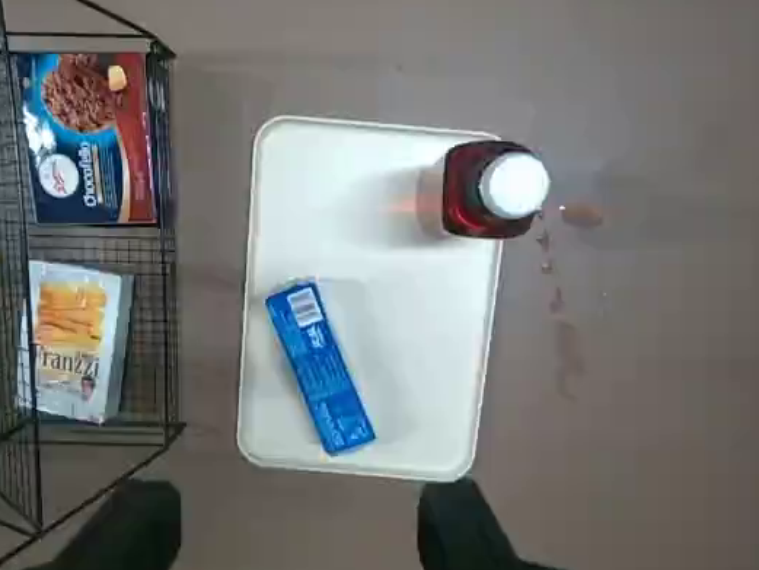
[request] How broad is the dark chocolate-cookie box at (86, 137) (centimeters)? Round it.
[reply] approx. 12 cm
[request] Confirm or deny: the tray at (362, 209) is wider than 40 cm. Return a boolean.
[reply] false
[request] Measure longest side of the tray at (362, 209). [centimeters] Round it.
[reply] approx. 38 cm
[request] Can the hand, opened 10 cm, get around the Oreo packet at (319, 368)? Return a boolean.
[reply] true
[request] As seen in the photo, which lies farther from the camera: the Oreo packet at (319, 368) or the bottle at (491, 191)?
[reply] the Oreo packet
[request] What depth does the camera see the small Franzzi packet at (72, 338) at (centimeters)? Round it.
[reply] approx. 57 cm
